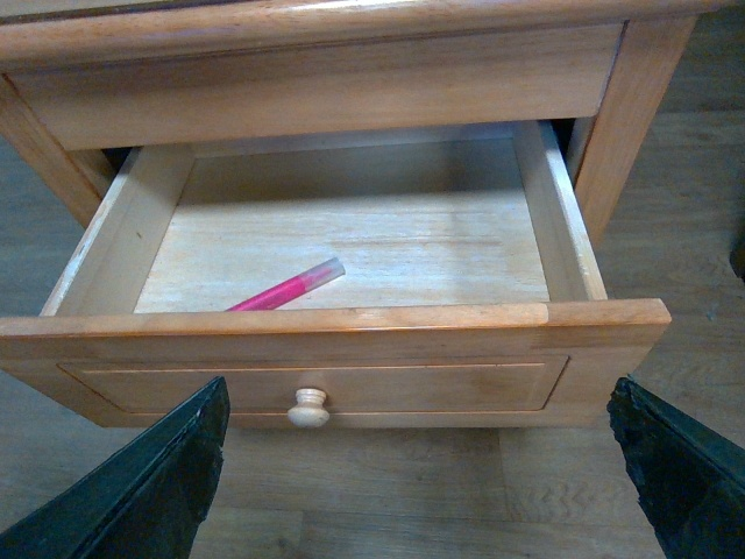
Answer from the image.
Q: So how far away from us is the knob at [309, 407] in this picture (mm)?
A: 269 millimeters
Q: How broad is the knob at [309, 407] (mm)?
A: 19 millimeters
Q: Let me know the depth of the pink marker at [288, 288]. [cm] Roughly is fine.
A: 36 centimeters
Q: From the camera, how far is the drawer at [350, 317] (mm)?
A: 224 millimeters
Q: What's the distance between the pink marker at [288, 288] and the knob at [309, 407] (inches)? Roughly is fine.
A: 5 inches
